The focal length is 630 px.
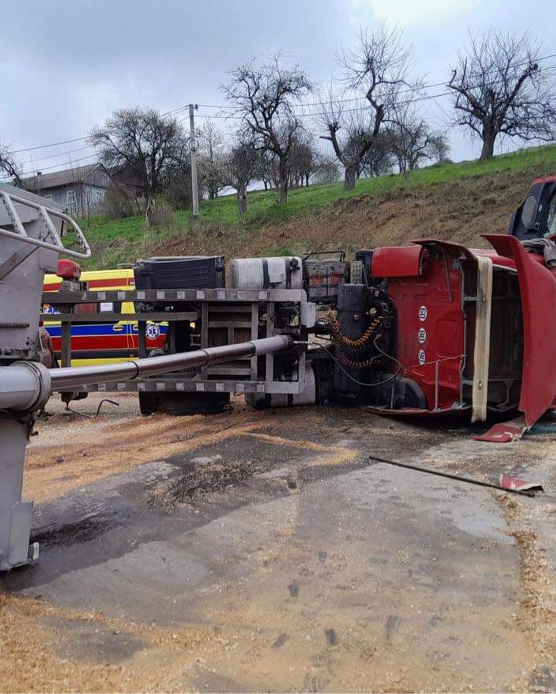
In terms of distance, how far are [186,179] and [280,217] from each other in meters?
16.4

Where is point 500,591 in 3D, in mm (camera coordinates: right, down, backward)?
(1035, 1137, -2951)

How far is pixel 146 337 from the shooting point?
7.71 metres

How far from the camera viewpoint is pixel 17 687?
7.57 feet

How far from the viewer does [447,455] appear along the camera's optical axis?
532 cm

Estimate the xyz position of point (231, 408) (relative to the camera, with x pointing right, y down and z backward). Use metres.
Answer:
(-0.55, 0.73, -7.54)

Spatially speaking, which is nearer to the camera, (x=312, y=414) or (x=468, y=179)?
(x=312, y=414)

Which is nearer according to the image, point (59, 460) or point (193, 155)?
point (59, 460)

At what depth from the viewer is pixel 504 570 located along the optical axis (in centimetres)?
316

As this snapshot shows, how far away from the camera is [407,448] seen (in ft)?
18.5

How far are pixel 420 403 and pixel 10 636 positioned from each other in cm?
480

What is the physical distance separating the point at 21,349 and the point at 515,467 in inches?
143

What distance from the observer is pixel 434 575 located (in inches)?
123

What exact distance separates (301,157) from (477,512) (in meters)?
34.4

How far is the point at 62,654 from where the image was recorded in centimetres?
254

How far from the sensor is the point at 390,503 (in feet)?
13.6

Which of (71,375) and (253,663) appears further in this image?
(71,375)

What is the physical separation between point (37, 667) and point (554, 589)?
224cm

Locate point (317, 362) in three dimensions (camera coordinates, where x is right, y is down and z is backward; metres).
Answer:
(0.47, 0.18, -7.45)

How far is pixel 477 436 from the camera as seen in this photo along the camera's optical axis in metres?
5.97

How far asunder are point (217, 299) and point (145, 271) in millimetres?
917

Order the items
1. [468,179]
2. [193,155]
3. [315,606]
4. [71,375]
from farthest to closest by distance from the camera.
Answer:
[193,155] → [468,179] → [71,375] → [315,606]

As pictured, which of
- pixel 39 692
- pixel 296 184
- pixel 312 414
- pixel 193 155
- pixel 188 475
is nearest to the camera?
pixel 39 692
